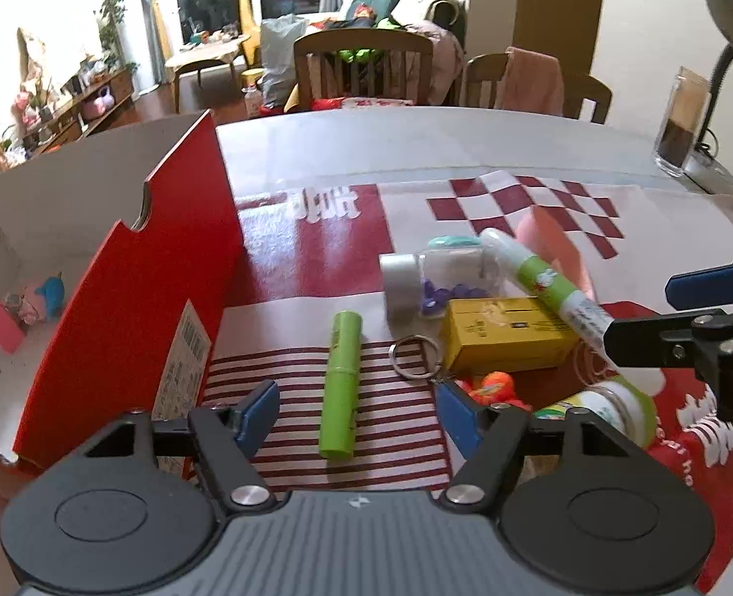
(1) Pick the farther one: the spot at pixel (x=608, y=167) or the spot at pixel (x=303, y=195). Tell me briefly.
Solution: The spot at pixel (x=608, y=167) sits farther back.
(2) Give a pixel on an orange toy, and its distance along the optical axis in cm.
Solution: (x=494, y=385), 15.6 centimetres
(3) Locate the blue toy and estimate the distance from the camera (cm).
Solution: (x=52, y=294), 20.4 centimetres
(4) Find the depth of the lime green tube at (x=341, y=390). [cm] Tell me briefly.
Solution: About 17.3 centimetres from the camera.
(5) Camera-to-silver cap at (x=400, y=286) range (cm)? Tell me briefly.
Solution: 19.6 centimetres, roughly.
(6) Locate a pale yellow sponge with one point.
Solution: This image doesn't seem to have a pale yellow sponge in it.
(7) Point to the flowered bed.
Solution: I can't see the flowered bed here.
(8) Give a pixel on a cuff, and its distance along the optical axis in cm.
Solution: There isn't a cuff in this view.
